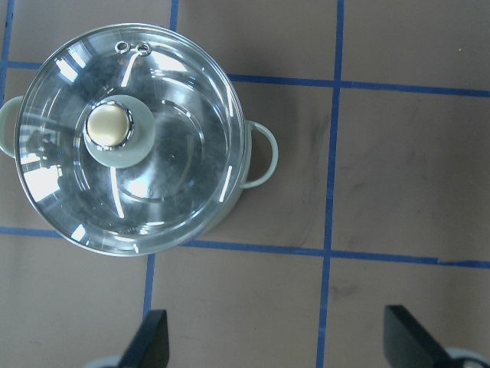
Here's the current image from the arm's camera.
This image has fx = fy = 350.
- For a two-finger grasp, how wide is the lid at <130, 146>?
- 233 mm
